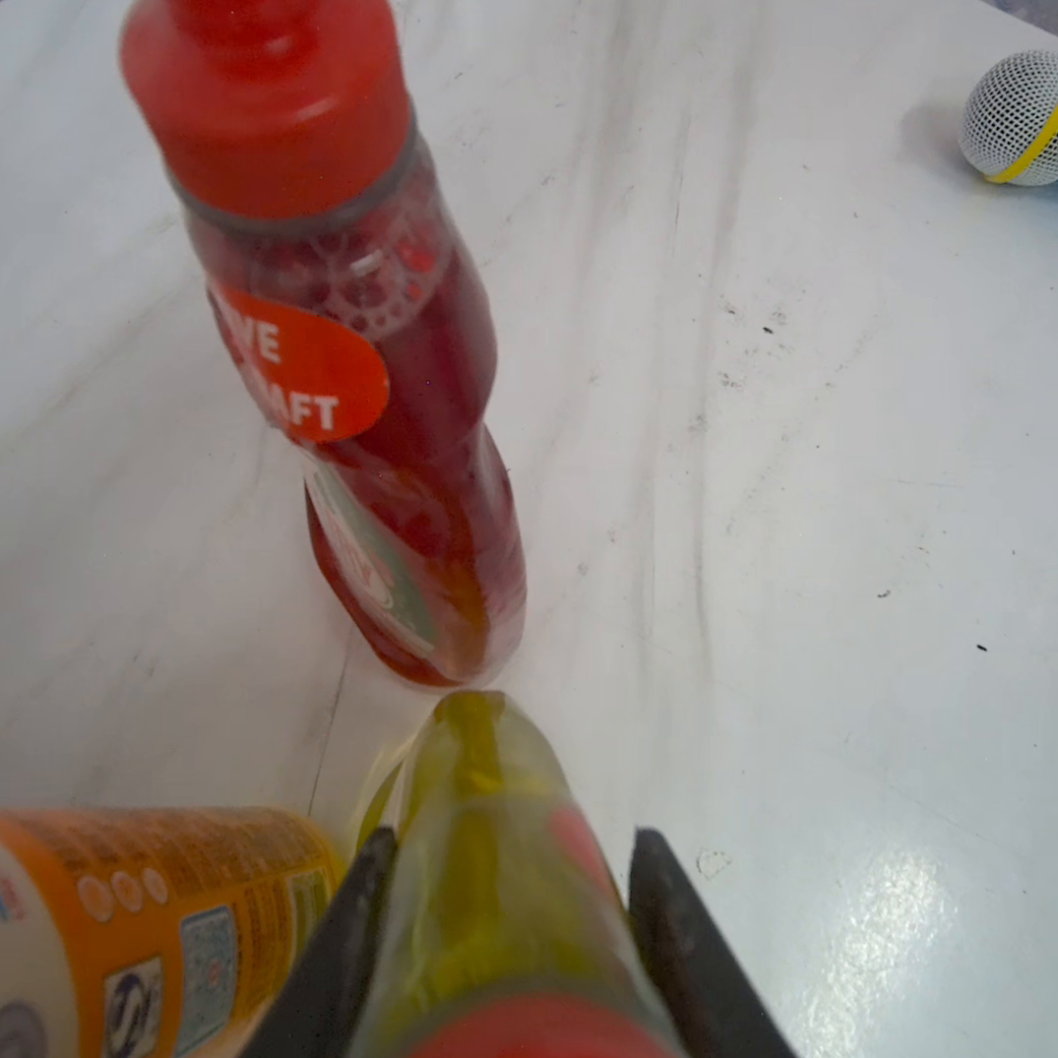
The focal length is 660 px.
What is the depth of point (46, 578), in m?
0.24
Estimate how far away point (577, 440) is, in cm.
26.6
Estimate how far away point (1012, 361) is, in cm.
28.2
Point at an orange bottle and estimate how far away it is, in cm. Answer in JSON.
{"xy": [264, 77], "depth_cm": 6.3}
